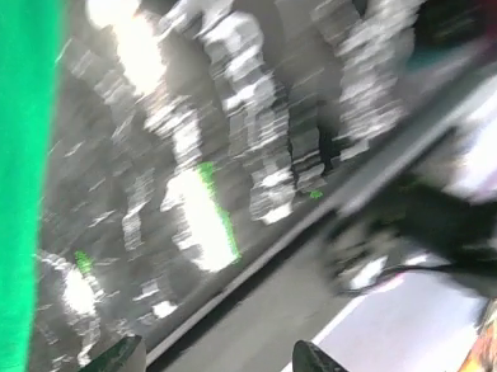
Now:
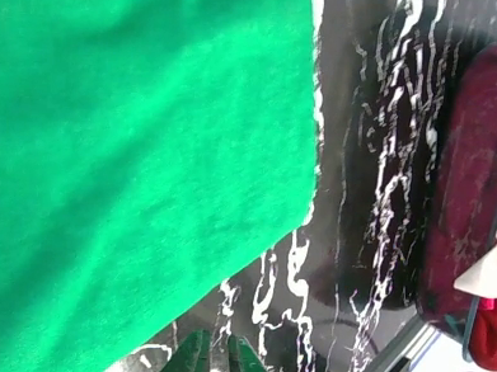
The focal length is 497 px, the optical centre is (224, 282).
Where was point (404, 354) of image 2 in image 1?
[469, 110]
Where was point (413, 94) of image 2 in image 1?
out of view
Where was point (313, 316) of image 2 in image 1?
[258, 14]
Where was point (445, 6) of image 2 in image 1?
out of view
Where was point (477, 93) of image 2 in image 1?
out of view
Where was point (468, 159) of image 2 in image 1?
out of view
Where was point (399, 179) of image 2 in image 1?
out of view
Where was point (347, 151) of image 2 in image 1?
out of view
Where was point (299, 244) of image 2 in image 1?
out of view
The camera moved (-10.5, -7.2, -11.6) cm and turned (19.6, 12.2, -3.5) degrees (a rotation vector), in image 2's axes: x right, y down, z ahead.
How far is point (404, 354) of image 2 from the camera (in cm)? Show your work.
In image 1: (469, 110)
Lens distortion: small
With the camera's turn undone = (469, 110) rotated by (-19.6, -12.2, 3.5) degrees = (343, 303)
Disparity in x = 343 - 404 = -61 px
Pixels from centre = 343 - 224 = 119 px
Depth = (focal length * move right - pixels from centre * move ahead) / disparity = (497 * (-10.5) - 119 * (-11.6)) / (-61) = (-5218.5 - (-1380.4)) / (-61) = -3838.1 / (-61) = 62.9 cm
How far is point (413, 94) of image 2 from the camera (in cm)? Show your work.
In image 1: out of view, so can't triangulate
Depth by eye ~ 40.1 cm
